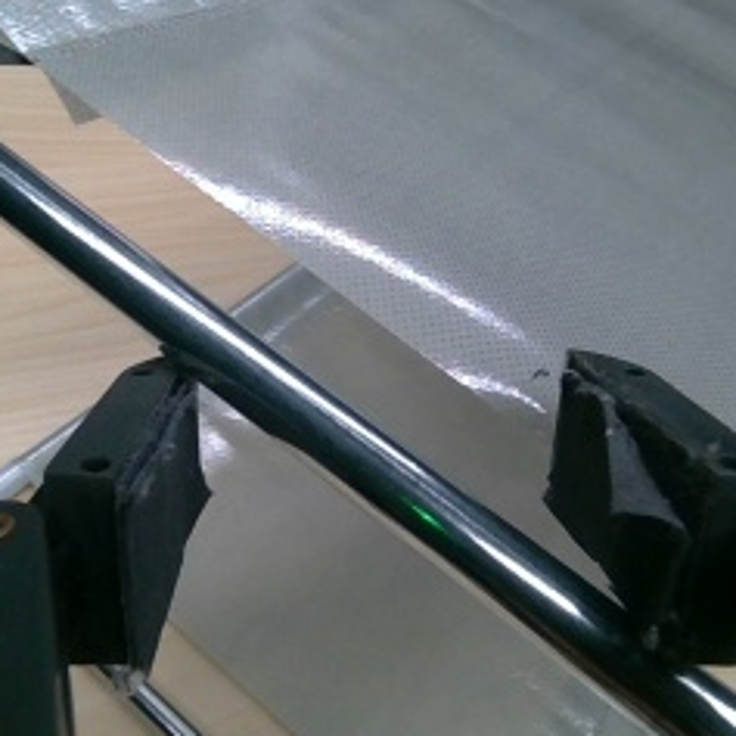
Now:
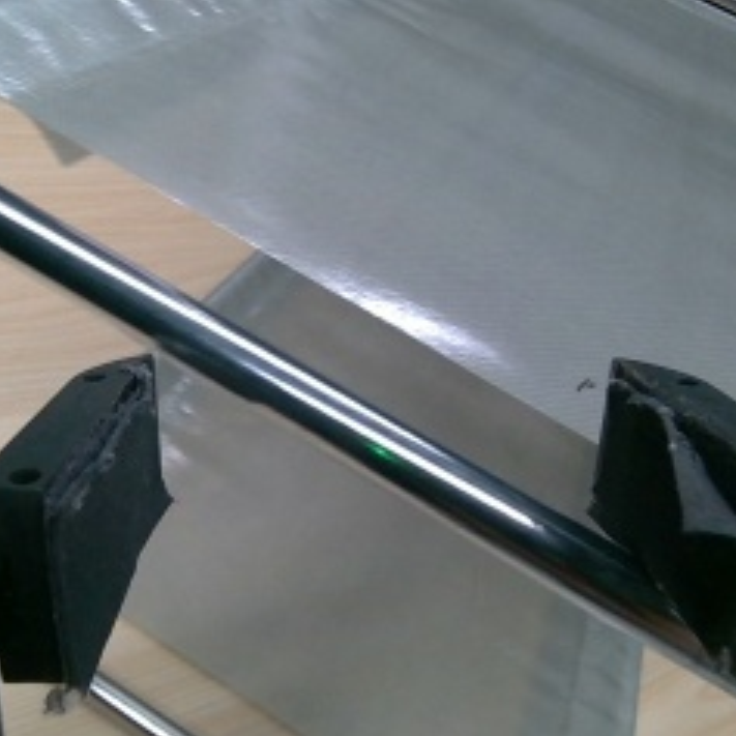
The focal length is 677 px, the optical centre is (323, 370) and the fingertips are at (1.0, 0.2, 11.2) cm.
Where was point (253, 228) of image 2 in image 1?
[564, 315]
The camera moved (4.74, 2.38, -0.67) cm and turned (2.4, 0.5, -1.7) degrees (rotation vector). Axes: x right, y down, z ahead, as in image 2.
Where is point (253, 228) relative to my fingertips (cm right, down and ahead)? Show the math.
In image 1: (564, 315)
Lens distortion: small
With the camera's turn undone = (564, 315) rotated by (-2.4, -0.5, 1.7) degrees = (558, 351)
Parallax in x = 558 - 253 = 305 px
Pixels from centre = 558 - 323 = 235 px
Depth = (focal length * move right - pixels from centre * move ahead) / parallax = (677 * 4.74 - 235 * (-0.67)) / 305 = (3208.98 - (-157.45)) / 305 = 3366.43 / 305 = 11.0 cm
Right of the camera = (x - centre x) * depth / focal length = (253 - 323) * 11.0 / 677 = -1.1 cm
Down from the camera = (y - centre y) * depth / focal length = (228 - 370) * 11.0 / 677 = -2.3 cm
From the fingertips = (right, down, depth) - fingertips = (-1.1, -2.3, 11.0) - (1.0, 0.2, 11.2) = (-2.1, -2.5, -0.2) cm
Is that point where the fingertips would close? no
